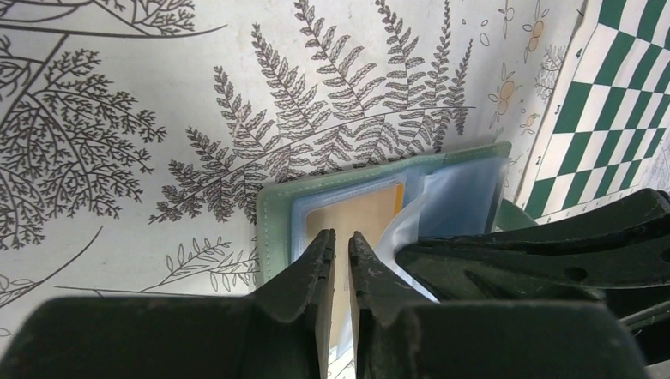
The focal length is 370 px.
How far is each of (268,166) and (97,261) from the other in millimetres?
62

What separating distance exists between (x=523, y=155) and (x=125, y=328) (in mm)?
266

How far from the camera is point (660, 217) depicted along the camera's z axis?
0.151 m

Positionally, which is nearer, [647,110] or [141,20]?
[141,20]

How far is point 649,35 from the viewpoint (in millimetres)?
288

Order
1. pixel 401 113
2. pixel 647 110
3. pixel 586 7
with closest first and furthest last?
pixel 401 113 → pixel 586 7 → pixel 647 110

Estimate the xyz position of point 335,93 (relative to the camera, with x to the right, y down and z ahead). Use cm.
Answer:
(0.0, -3.7, 14.2)

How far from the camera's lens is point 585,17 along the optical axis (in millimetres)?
221

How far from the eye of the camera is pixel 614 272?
0.144 m

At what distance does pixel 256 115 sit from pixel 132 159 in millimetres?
41

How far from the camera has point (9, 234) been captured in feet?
0.331

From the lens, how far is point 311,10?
0.407 ft

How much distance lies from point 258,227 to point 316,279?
60 mm

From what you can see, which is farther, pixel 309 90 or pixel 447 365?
pixel 309 90

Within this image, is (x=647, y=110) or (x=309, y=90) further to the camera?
(x=647, y=110)

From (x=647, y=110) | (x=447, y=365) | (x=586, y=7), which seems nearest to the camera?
(x=447, y=365)

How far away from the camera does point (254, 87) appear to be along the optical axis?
0.123m

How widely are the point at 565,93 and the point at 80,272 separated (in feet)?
0.939

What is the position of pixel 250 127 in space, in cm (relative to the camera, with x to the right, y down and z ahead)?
(-2.9, -2.1, 12.8)

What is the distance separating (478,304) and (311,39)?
0.379ft

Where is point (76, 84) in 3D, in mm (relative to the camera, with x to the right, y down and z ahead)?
(-66, -27, 96)

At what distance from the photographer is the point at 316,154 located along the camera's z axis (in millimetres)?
149

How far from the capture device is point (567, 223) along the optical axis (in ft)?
0.574
